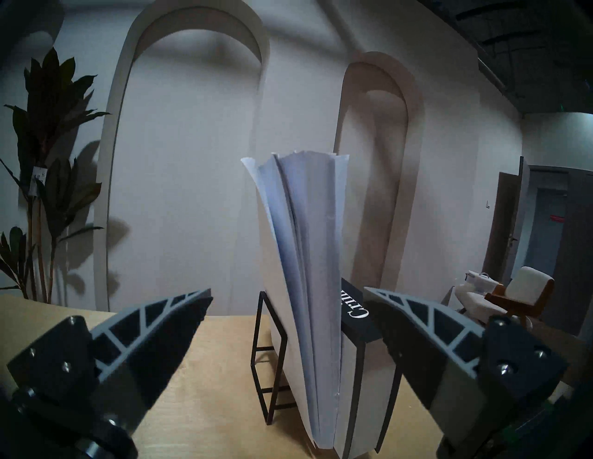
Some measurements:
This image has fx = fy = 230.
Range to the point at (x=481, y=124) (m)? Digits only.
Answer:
2.24
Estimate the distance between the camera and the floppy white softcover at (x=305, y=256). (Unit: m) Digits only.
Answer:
0.15
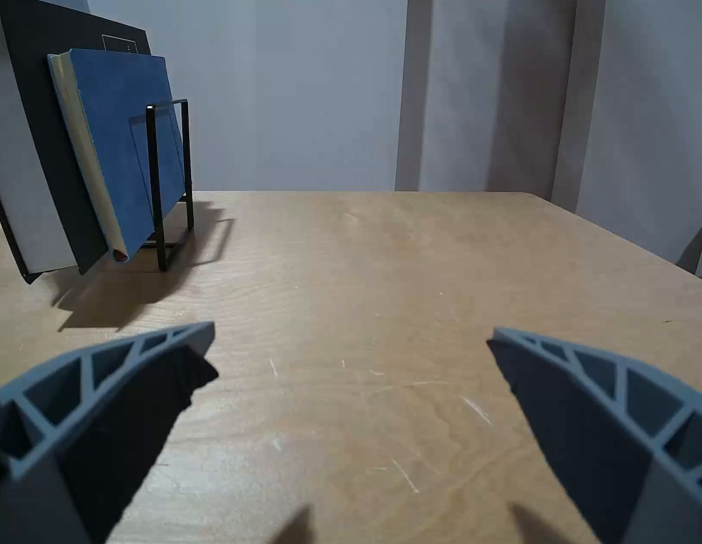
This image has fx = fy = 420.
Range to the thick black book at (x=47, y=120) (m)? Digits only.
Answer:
0.22
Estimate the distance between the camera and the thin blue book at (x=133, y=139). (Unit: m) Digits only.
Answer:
0.29
